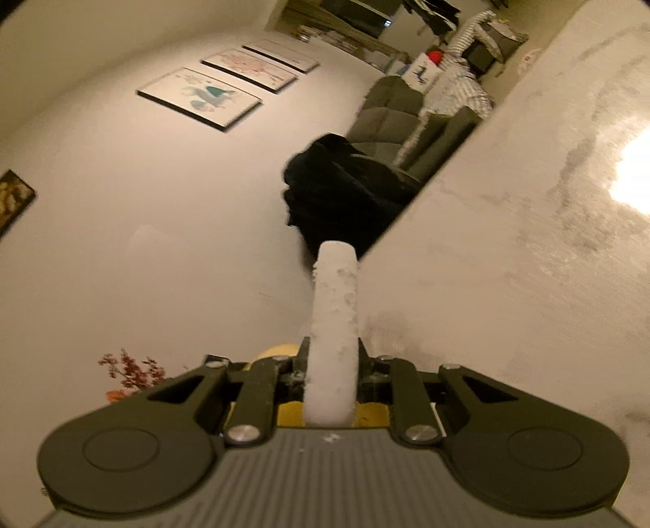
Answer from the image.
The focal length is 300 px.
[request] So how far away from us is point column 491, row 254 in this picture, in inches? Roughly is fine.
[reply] 7 inches.
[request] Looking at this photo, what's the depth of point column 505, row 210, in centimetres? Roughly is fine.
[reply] 18 centimetres or so.
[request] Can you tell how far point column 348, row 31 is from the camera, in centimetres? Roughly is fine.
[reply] 353 centimetres.
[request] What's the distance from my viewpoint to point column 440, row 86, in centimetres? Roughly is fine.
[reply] Around 190 centimetres.
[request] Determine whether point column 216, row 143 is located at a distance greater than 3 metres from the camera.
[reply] No
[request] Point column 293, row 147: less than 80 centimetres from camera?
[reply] No
